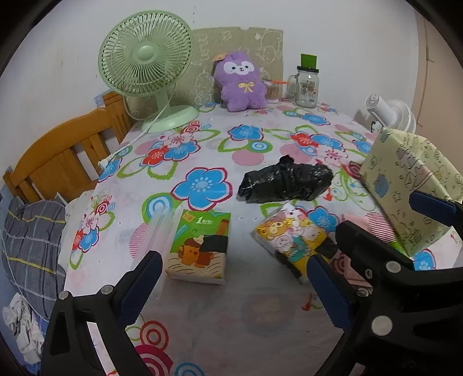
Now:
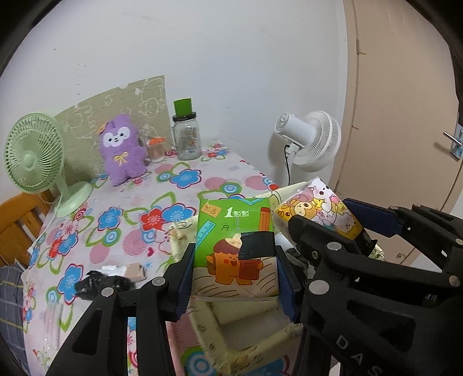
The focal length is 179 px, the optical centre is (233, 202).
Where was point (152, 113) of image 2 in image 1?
[268, 60]
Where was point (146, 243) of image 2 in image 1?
[310, 155]
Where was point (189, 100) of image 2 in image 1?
[314, 57]
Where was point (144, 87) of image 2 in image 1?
[264, 35]
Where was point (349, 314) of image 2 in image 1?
on the gripper
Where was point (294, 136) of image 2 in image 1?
[381, 115]
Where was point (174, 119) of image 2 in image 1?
[299, 68]
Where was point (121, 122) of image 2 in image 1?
[242, 57]
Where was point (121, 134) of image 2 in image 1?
[246, 67]
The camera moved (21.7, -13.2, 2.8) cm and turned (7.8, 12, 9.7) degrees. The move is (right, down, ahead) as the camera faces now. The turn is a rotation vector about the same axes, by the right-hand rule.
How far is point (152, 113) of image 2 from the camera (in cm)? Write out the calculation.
Same point in image 1: (268, 60)
Lens distortion: too large to triangulate
Depth ≈ 51.4 cm
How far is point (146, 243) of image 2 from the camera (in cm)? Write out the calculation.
Same point in image 1: (310, 155)
Lens distortion: too large to triangulate
Depth ≈ 29.0 cm
